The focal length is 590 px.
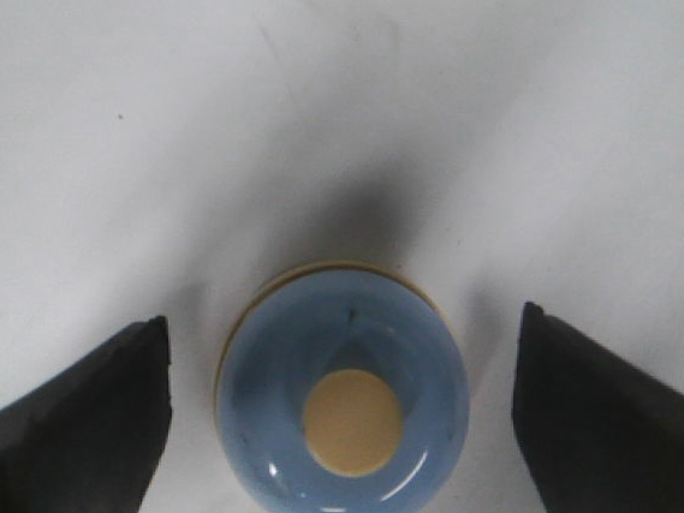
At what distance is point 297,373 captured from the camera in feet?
0.412

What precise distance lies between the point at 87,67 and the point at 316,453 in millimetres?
114

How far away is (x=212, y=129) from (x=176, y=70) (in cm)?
1.8

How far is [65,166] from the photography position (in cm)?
15.5

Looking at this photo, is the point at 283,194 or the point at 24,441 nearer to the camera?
the point at 24,441

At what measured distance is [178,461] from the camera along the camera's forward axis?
0.515ft

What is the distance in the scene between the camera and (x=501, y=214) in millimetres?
163

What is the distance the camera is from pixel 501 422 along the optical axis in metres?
0.163

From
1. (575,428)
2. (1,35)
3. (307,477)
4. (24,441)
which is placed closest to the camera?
(24,441)

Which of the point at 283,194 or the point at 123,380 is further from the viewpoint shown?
the point at 283,194

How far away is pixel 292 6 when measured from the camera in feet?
0.520

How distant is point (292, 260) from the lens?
0.522ft

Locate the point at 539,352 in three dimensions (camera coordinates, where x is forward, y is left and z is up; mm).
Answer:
(105, -35, -17)

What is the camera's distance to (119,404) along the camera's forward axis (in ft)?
0.311

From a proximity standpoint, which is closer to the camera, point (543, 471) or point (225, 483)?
point (543, 471)

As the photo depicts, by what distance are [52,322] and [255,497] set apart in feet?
0.229

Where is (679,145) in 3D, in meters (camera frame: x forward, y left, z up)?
(0.167, -0.096, 0.031)

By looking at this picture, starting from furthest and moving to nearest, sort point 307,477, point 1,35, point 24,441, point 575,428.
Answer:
point 1,35, point 307,477, point 575,428, point 24,441

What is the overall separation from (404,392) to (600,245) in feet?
0.257

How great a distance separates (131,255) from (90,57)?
0.054 m

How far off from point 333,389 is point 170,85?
0.304ft

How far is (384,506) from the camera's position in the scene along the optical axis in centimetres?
12.8

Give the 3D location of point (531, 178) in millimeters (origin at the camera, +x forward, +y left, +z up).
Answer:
(164, -53, 22)
